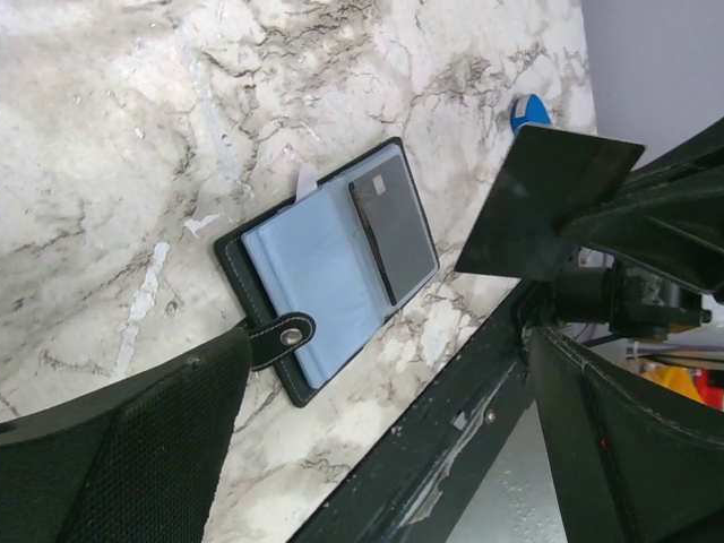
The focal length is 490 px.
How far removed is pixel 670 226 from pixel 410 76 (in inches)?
8.49

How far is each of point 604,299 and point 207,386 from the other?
17.89 inches

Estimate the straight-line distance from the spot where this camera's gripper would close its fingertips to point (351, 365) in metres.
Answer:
0.163

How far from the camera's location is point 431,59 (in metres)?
0.366

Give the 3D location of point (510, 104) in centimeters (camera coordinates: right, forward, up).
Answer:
(14.6, 46.6, 16.3)

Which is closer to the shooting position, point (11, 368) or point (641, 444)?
point (641, 444)

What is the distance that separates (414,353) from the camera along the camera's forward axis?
0.353 m

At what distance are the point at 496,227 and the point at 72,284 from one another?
0.555 feet

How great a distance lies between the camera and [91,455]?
7.8 centimetres

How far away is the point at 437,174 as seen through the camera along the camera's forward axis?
0.373 meters

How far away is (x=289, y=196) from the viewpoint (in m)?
0.270

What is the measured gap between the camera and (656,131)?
2.147 ft

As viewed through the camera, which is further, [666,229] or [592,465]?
[666,229]

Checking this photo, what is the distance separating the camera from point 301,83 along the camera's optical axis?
275mm

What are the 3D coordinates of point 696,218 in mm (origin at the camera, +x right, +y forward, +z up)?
(144, 196, 23)

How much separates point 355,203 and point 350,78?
0.258ft

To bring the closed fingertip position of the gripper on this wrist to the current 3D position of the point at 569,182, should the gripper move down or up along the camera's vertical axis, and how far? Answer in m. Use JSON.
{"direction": "up", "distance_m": 0.057}

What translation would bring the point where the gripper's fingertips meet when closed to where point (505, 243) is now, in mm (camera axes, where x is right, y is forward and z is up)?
(56, 67, 33)

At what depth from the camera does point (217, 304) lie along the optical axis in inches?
9.43

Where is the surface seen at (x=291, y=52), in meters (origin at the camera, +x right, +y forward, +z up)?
(-0.037, 0.270, 0.118)

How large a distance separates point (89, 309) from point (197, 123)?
0.093 metres

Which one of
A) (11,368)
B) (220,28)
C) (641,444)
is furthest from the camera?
(220,28)

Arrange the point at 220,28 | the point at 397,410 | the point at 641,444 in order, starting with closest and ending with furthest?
the point at 641,444
the point at 220,28
the point at 397,410

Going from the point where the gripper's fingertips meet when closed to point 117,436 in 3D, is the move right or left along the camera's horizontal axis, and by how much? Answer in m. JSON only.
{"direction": "left", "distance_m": 0.049}

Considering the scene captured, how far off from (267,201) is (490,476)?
329 mm

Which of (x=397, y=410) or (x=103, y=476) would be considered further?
(x=397, y=410)

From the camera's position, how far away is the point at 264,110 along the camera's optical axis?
0.258 meters
